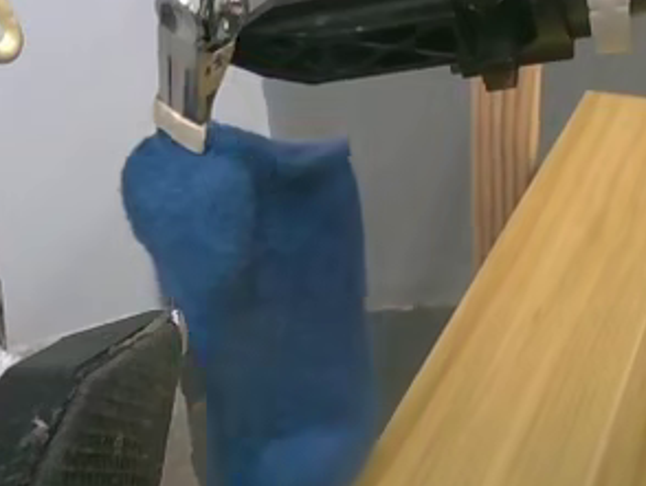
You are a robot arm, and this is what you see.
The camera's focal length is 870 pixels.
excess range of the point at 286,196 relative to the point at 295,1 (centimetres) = 4.5
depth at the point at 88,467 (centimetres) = 7.6
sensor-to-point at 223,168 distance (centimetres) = 25.2
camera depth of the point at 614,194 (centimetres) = 52.7
